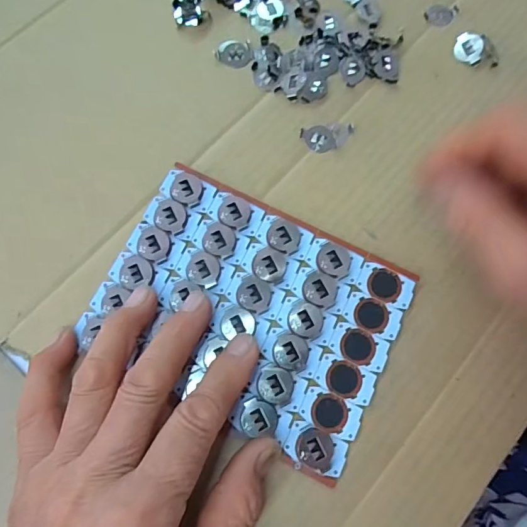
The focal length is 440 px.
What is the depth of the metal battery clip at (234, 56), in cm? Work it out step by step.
Edge pixels: (214, 54), (254, 54)
Physical size ~ 2.5 cm
Size in the image = 254 - 214 = 40 px
Distance from the camera = focal length * physical size / size in the image = 440 * 2.5 / 40 = 27.5 cm
